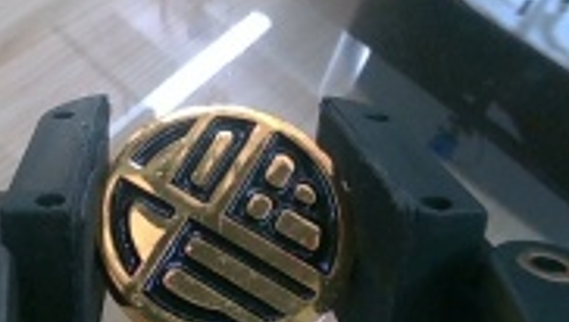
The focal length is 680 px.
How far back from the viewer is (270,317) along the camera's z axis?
90 millimetres

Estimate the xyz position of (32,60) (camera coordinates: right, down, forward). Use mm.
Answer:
(-94, -38, 240)

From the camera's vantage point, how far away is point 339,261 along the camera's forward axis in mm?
93

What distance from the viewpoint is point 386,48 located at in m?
0.254

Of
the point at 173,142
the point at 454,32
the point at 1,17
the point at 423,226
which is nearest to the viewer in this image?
the point at 423,226

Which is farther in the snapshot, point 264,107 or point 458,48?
point 264,107

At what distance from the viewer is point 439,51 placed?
236mm

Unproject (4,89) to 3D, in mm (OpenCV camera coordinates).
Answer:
(-101, -26, 232)

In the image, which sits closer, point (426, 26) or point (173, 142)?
point (173, 142)

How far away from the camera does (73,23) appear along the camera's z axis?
0.253 metres

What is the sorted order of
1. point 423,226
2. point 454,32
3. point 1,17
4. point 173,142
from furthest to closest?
point 1,17, point 454,32, point 173,142, point 423,226

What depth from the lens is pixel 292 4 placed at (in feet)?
0.924

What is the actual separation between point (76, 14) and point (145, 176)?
18.1 cm

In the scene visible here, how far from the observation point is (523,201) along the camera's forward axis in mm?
245

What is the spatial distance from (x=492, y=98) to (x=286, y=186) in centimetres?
15.0

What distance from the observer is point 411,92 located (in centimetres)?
26.8

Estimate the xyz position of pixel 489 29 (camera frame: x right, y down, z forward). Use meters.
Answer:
(0.059, -0.039, 0.216)

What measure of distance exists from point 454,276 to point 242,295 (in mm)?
26

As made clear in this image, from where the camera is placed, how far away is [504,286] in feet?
0.238

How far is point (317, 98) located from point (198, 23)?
5.5cm

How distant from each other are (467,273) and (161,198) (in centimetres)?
4.1

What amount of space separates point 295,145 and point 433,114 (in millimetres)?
168

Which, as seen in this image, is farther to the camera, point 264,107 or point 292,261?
point 264,107
